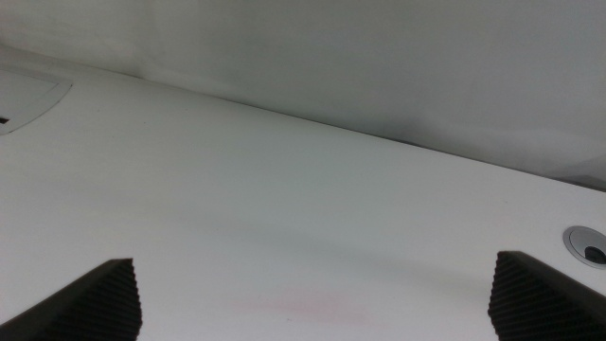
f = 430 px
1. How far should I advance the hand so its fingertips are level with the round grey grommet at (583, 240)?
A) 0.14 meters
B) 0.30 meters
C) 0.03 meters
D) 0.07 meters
B
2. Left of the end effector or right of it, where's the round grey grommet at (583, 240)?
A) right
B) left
A
